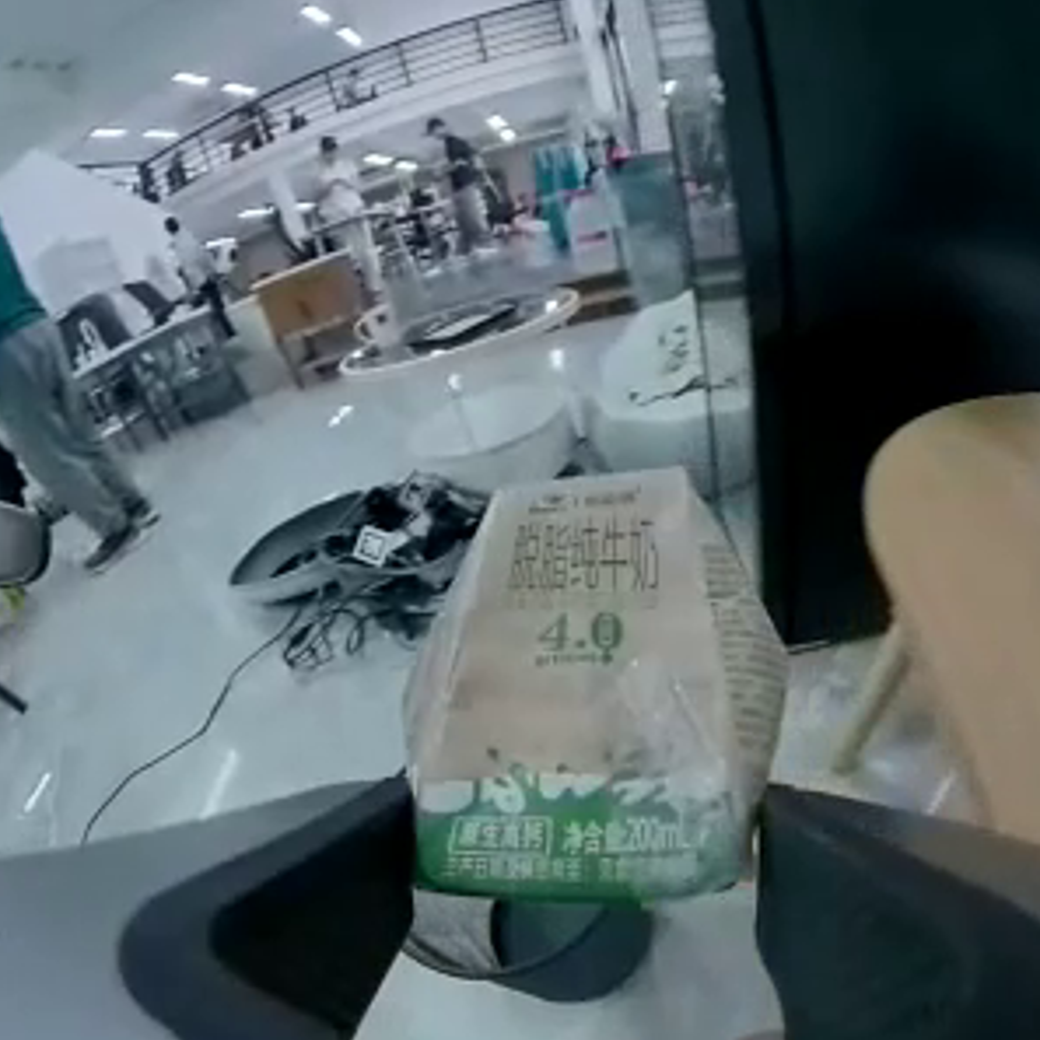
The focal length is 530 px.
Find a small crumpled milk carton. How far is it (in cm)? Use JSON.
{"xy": [593, 691], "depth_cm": 9.5}
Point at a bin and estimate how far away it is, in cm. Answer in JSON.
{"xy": [520, 943], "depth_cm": 51.9}
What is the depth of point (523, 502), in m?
0.123
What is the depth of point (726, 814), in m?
0.075
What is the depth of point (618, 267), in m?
3.082
